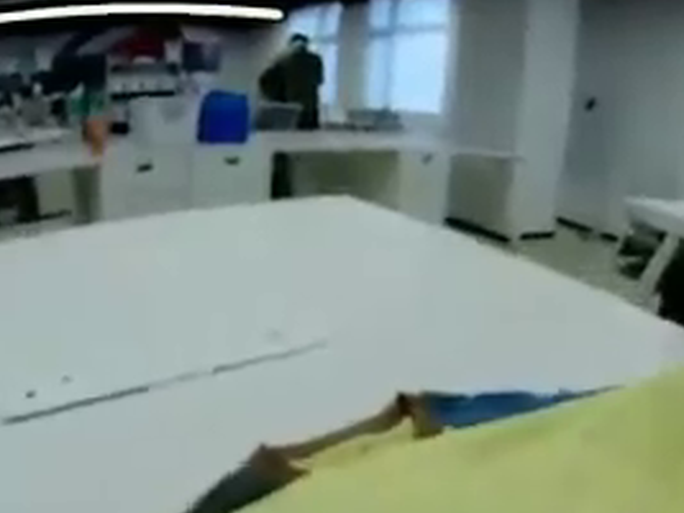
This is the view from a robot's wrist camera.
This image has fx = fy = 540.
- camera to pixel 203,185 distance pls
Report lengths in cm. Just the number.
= 236.6
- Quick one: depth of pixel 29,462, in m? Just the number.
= 0.297
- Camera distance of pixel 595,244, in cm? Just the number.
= 412.9
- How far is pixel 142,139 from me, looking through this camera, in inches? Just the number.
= 91.3
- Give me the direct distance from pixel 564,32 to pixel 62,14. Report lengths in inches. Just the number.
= 180.6
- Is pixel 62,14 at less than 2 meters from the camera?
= No.
